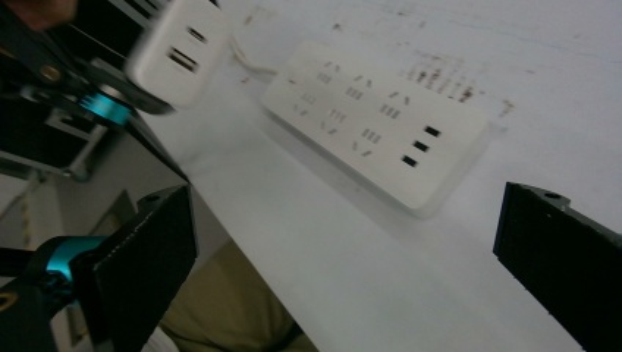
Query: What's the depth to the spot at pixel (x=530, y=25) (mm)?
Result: I'd say 258mm.
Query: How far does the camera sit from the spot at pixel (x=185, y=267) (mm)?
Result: That's 90mm.
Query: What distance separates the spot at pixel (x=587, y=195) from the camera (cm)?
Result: Around 20.2cm.
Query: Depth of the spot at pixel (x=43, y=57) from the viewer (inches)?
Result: Around 5.2in.
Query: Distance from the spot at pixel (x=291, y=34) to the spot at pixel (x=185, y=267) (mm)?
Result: Approximately 378mm.
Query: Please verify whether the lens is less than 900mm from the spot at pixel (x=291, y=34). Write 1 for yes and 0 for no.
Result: 1
